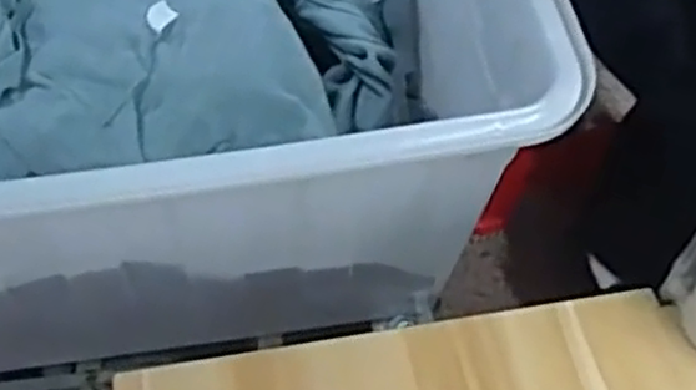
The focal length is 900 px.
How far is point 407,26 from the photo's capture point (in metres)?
1.384

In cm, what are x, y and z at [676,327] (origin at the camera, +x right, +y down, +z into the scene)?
(28.8, 11.5, 82.8)

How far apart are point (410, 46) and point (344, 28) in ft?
0.517

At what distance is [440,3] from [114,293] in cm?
60.4

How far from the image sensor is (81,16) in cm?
110.9

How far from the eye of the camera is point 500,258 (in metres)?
1.667

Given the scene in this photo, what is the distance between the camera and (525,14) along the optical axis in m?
1.010

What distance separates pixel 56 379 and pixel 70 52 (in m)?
0.543

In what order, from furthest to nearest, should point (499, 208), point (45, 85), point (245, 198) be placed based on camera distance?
1. point (499, 208)
2. point (45, 85)
3. point (245, 198)

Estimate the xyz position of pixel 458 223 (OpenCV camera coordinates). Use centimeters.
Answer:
(13.5, 3.5, 112.9)

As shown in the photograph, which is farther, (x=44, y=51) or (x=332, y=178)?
(x=44, y=51)

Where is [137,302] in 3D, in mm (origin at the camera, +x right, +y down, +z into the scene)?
(-267, 136, 1134)

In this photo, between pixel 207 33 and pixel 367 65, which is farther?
pixel 367 65

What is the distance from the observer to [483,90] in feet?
3.708

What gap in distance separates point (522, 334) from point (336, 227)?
317mm

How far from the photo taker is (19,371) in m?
1.367

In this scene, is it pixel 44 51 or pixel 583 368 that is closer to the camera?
pixel 583 368

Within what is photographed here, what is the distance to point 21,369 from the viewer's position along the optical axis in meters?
1.358

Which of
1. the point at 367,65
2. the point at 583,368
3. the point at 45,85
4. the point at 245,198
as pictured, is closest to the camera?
the point at 583,368

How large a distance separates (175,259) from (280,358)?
0.313 metres

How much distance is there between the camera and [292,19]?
1.250 meters

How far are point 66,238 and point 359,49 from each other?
1.640 feet

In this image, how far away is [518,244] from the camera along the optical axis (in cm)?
163.9
